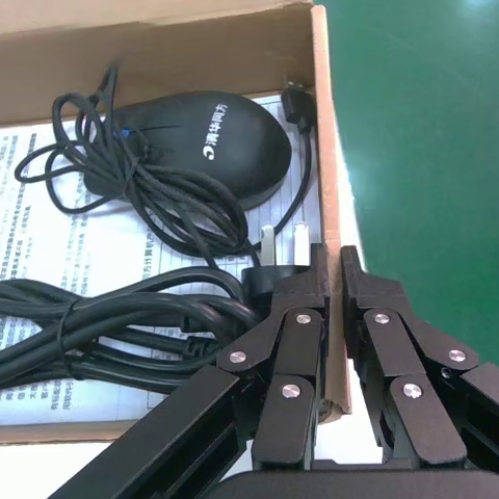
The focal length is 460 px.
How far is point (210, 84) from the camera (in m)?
0.250
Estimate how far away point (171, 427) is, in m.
0.079
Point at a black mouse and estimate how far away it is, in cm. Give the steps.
Location: (207, 132)
Endpoints: (187, 169), (223, 93)
Span in pixels = √((223 - 187)² + (169 - 93)²) = 84 px
Physical span ≈ 4.1 cm
Distance from the camera = focal length · physical span / span in pixels = 460 · 4.1 / 84 = 22.5 cm
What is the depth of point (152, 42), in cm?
22.5
